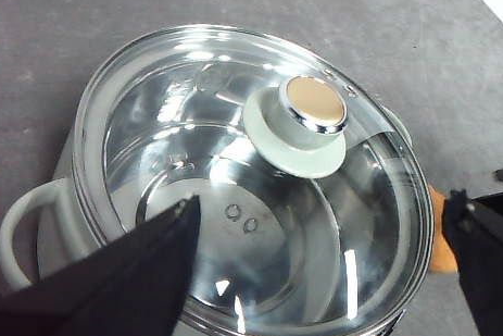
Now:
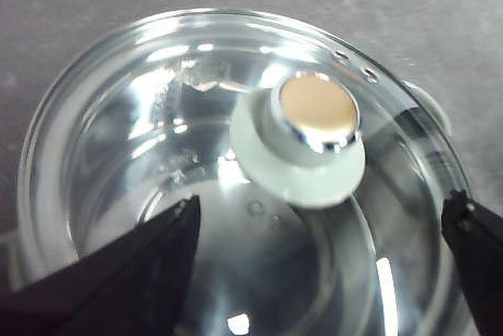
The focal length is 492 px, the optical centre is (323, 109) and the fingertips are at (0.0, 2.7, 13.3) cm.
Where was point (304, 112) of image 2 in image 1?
[304, 103]
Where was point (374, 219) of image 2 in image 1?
[339, 215]
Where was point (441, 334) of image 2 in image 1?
[390, 302]
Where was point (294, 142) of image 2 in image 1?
[295, 125]
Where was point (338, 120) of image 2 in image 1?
[329, 113]
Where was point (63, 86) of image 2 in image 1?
[108, 69]
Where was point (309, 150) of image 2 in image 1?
[306, 131]
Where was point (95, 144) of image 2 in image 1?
[128, 121]
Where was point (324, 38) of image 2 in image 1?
[314, 61]
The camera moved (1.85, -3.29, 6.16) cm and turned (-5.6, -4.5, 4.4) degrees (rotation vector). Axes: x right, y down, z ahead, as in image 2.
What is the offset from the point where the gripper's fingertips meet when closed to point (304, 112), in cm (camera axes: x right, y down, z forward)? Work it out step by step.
Match in image 1: (304, 103)
Lens distortion: small
Corrected for the turn = (304, 103) rotated by (5.6, 4.5, -4.4) degrees = (340, 55)
Shift in y = 55 - 112 = -57 px
Pixels from centre = 55 - 109 = -54 px
Depth = (focal length * move down - pixels from centre * move ahead) / shift = (492 * (-3.29) - (-54) * 6.16) / (-57) = (-1618.68 - (-332.64)) / (-57) = -1286.04 / (-57) = 22.6 cm
Right of the camera = (x - centre x) * depth / focal length = (304 - 323) * 22.6 / 492 = -0.9 cm
Down from the camera = (y - centre y) * depth / focal length = (112 - 109) * 22.6 / 492 = 0.1 cm
Offset = (right, down, depth) - fingertips = (-0.9, 0.1, 22.6) - (0.0, 2.7, 13.3) = (-0.9, -2.6, 9.3) cm
If I closed now, would that point be between the fingertips? no
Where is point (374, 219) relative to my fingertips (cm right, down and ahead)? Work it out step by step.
Match in image 1: (339, 215)
Lens distortion: small
Corrected for the turn = (339, 215) rotated by (5.6, 4.5, -4.4) degrees = (383, 163)
Shift in y = 163 - 219 = -56 px
Pixels from centre = 163 - 109 = 54 px
Depth = (focal length * move down - pixels from centre * move ahead) / shift = (492 * (-3.29) - 54 * 6.16) / (-56) = (-1618.68 - 332.64) / (-56) = -1951.32 / (-56) = 34.8 cm
Right of the camera = (x - centre x) * depth / focal length = (374 - 323) * 34.8 / 492 = 3.6 cm
Down from the camera = (y - centre y) * depth / focal length = (219 - 109) * 34.8 / 492 = 7.8 cm
Offset = (right, down, depth) - fingertips = (3.6, 7.8, 34.8) - (0.0, 2.7, 13.3) = (3.6, 5.1, 21.5) cm
If I closed now, would that point be between the fingertips? no
